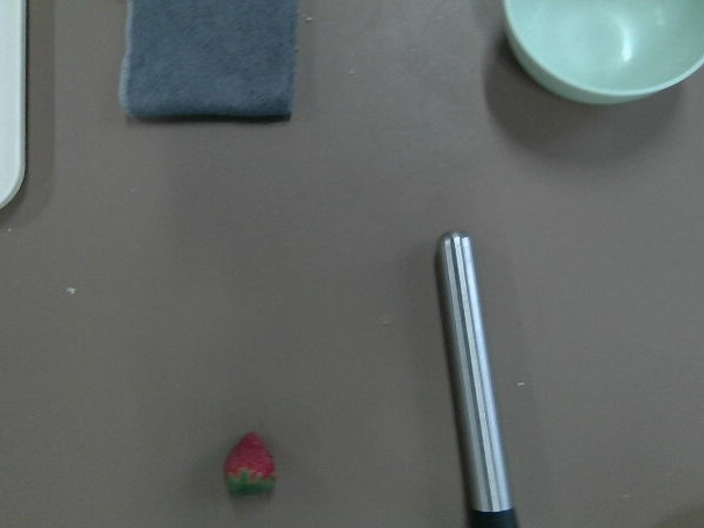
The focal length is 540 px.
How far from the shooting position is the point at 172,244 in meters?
0.375

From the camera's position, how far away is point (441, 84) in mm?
379

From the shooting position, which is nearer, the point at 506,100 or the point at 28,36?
the point at 506,100

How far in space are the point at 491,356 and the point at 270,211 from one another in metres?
0.180

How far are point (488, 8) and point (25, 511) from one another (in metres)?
0.473

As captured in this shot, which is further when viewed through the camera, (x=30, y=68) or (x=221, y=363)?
(x=30, y=68)

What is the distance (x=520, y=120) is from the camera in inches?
14.70

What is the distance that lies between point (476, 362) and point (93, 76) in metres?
0.337

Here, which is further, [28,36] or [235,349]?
[28,36]

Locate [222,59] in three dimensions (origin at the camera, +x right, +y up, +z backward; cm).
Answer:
(-9.2, 14.5, -38.1)

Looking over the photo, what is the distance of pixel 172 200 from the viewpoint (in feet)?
1.241

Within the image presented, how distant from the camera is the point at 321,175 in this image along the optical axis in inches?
14.80

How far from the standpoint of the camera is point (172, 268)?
37.3cm

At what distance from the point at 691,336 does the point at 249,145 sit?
0.325 meters

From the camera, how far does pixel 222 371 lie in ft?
1.195

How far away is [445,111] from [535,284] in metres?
0.136

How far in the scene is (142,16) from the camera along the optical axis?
0.386m

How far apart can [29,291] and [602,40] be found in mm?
438

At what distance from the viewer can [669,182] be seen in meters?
0.361

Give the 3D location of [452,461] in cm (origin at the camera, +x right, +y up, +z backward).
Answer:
(6.5, -12.9, -35.1)

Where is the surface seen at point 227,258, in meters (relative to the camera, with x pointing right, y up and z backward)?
(-0.086, 0.004, -0.372)
